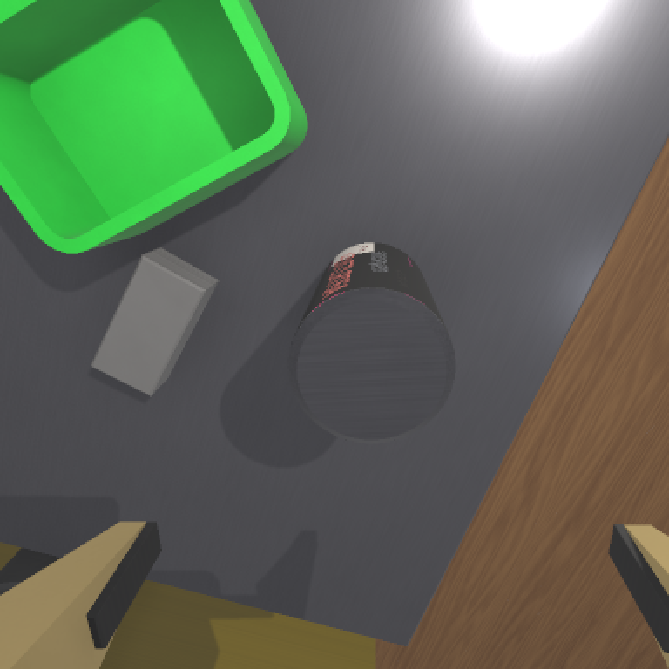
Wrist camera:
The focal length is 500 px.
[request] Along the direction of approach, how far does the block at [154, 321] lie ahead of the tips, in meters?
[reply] In the pointing direction, the distance still to close between the jaws and the block at [154, 321] is 0.176 meters.
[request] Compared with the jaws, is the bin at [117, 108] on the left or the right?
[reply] The bin at [117, 108] lies to the gripper's left.
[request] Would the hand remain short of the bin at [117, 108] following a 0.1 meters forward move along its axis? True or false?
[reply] true
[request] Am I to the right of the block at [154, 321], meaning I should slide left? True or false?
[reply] true
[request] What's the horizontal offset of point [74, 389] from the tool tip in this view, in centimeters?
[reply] The side offset from the fingertips to point [74, 389] works out to 20.4 centimeters left.
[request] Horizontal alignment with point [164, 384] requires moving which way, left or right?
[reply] To reach point [164, 384], the hand has to go left.
